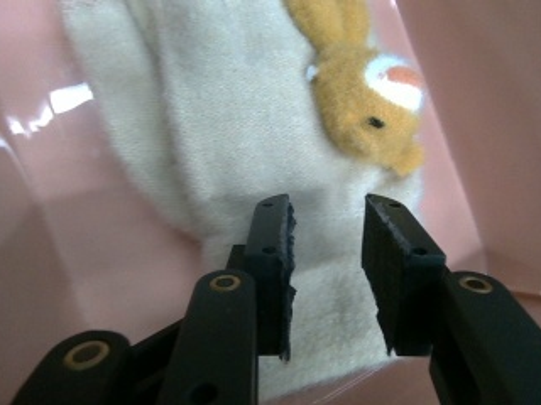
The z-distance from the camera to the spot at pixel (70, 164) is 5.5 inches.
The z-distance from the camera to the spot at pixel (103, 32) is 4.0 inches.
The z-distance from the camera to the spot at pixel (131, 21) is 4.0 inches.
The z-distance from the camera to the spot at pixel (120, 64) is 3.9 inches.
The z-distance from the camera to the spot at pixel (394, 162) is 4.1 inches.
